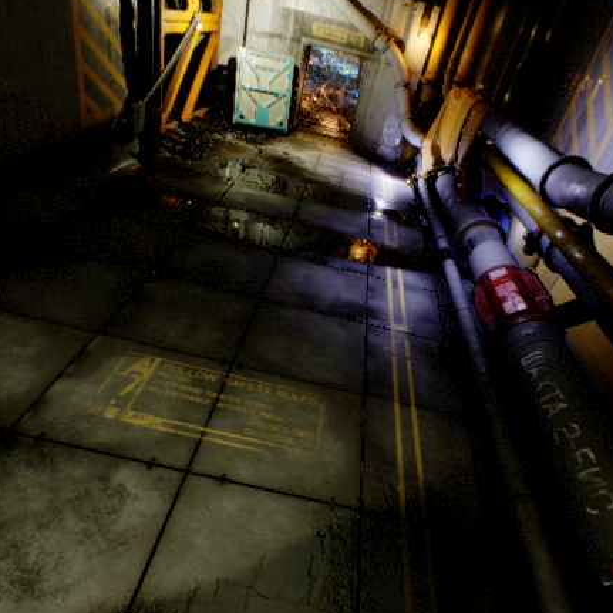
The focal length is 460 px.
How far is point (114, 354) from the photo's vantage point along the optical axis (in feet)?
15.6

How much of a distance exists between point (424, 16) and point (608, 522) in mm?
13681

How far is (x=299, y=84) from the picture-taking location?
15001mm

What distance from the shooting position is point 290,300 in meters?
6.41

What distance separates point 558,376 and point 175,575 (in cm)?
412

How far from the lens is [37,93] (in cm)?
668

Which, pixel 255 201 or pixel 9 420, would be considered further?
pixel 255 201

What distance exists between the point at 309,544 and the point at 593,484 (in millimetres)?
2390

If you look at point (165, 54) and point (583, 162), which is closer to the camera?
point (583, 162)

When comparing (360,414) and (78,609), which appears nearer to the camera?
(78,609)

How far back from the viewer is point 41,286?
5538 millimetres

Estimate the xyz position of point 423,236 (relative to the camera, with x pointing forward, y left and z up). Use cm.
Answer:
(970, -246, 140)

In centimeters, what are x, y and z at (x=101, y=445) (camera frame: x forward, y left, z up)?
(378, 173, -119)

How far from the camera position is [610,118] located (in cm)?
715

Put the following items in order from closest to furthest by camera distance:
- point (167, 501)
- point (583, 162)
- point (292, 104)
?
point (167, 501)
point (583, 162)
point (292, 104)

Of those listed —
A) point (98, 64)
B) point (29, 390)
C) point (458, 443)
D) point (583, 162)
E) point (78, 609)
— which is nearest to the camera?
point (78, 609)

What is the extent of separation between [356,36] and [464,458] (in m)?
13.1

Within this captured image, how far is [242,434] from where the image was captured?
4.17 meters

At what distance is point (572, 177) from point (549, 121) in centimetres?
481

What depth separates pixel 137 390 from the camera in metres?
4.40

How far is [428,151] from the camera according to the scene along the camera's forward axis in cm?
1276

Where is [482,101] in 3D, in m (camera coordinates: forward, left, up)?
(10.54, -3.94, 4.48)

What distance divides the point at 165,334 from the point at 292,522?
267cm
